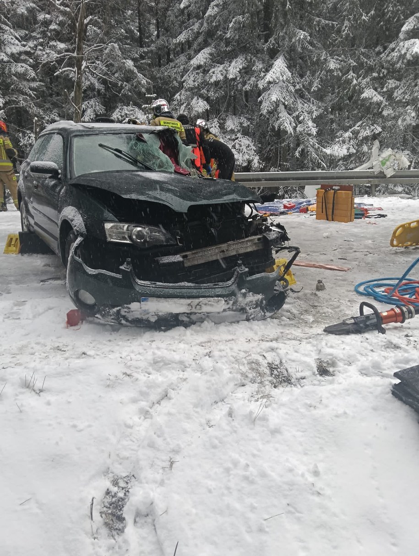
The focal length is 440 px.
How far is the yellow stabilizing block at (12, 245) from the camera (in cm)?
654.7
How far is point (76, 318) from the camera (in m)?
3.75
